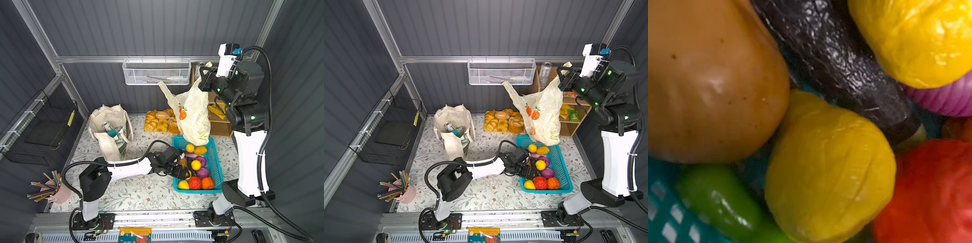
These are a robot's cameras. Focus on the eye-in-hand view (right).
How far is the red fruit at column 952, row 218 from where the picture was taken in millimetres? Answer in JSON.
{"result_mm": 117}

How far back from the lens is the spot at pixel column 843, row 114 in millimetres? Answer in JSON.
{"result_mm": 114}

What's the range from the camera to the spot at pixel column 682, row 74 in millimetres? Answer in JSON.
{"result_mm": 87}

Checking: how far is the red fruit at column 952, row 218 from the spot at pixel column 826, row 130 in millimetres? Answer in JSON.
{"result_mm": 61}

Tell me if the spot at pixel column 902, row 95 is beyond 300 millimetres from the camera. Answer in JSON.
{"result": false}

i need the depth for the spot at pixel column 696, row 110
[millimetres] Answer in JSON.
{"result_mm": 93}

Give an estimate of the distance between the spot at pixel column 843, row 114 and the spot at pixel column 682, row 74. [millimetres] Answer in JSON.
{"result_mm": 56}

